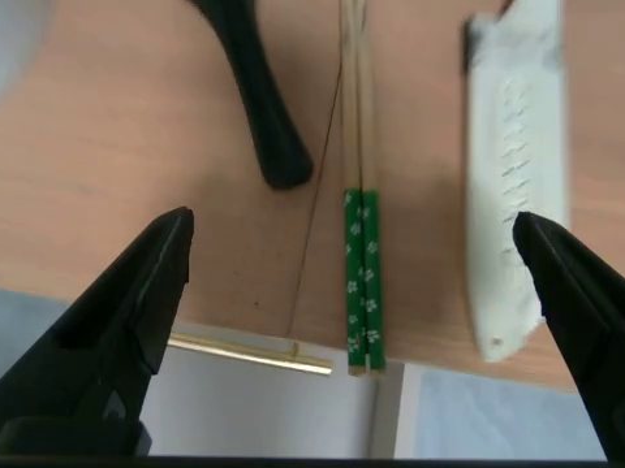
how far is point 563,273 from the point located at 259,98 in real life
150 millimeters.
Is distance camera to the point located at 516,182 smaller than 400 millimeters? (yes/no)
Yes.
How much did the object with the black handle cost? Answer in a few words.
Can't tell from the photo
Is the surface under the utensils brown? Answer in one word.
Yes
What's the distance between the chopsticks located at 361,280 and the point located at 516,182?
88 millimeters.
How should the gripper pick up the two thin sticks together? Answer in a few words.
Close gently across both sticks
